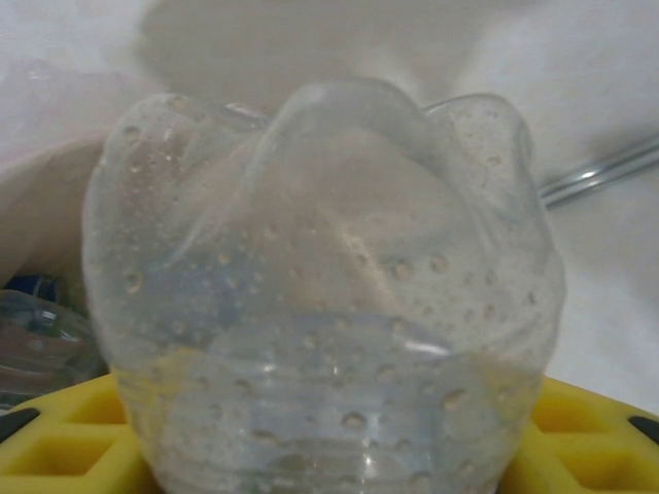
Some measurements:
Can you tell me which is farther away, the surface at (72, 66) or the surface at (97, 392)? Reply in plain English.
The surface at (72, 66).
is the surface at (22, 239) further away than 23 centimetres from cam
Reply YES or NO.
NO
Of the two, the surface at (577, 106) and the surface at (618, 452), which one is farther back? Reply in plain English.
It would be the surface at (577, 106).
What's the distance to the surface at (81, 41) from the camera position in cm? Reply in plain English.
Approximately 33.5 centimetres.
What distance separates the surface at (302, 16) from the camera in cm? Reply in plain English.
It's 33.6 centimetres away.
